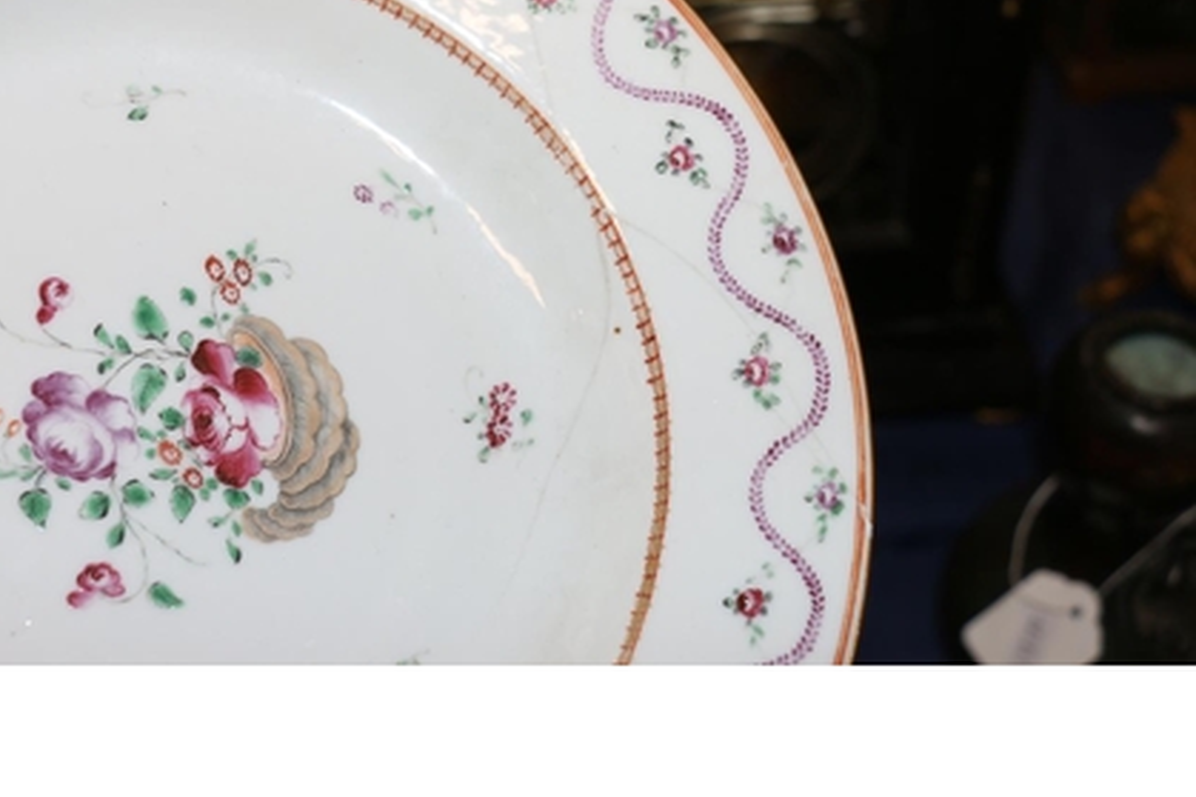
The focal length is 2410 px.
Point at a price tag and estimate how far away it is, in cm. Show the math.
Location: (1040, 624)
Edge pixels: (963, 641), (1100, 612)
Span in pixels = √((1100 - 963)² + (641 - 612)²) = 140 px
Actual span ≈ 4.5 cm
Distance = focal length × actual span / span in pixels = 2410 × 4.5 / 140 = 77.5 cm
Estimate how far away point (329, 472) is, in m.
0.578
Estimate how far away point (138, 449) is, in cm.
57.8
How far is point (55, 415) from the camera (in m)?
0.576
